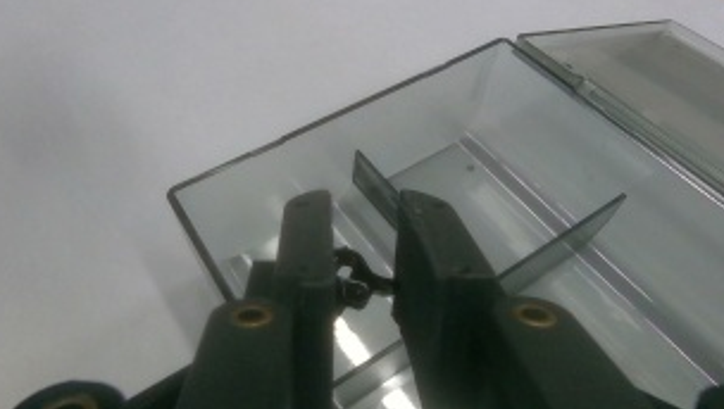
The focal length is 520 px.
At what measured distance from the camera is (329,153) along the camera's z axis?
0.162 metres

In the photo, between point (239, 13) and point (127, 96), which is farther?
point (239, 13)

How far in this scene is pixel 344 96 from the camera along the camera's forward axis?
0.737ft

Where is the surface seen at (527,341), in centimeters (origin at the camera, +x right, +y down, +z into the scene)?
(2.1, 1.7, 6.7)

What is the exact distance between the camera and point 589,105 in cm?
16.8

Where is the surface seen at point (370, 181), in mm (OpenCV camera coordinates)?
(2, -8, 175)

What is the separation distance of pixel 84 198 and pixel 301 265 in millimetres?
142

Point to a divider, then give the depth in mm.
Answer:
[556, 246], 154 mm

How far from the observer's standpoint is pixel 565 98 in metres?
0.174

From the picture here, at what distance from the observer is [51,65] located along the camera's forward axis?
22.7 cm

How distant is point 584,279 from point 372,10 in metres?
0.165

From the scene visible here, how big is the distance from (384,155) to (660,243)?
9.7cm

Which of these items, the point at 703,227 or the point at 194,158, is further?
the point at 194,158

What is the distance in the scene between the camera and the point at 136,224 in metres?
0.180

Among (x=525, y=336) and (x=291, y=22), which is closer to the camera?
(x=525, y=336)

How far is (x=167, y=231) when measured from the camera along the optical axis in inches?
7.06

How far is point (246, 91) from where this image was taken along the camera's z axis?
0.224 meters

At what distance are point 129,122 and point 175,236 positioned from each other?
0.063 metres
